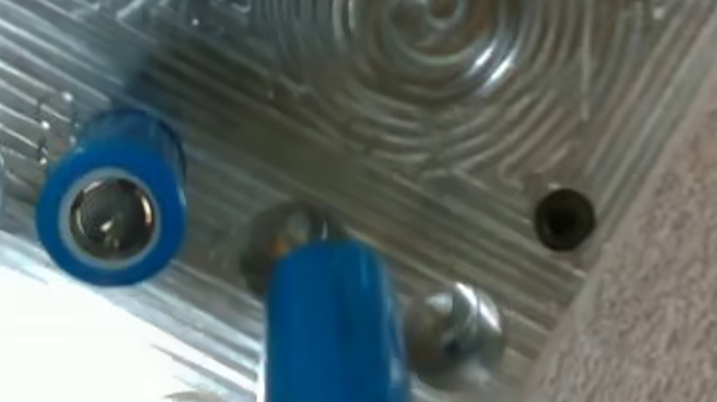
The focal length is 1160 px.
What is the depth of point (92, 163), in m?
0.140
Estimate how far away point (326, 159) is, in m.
0.188
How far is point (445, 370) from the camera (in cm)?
19.5
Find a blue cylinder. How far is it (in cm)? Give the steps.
Location: (108, 213)
Edge pixels: (39, 198), (183, 198)
Span in pixels = 183 - 39 = 144 px
Real span ≈ 1.7 cm
Depth = focal length · real span / span in pixels = 1160 · 1.7 / 144 = 13.7 cm
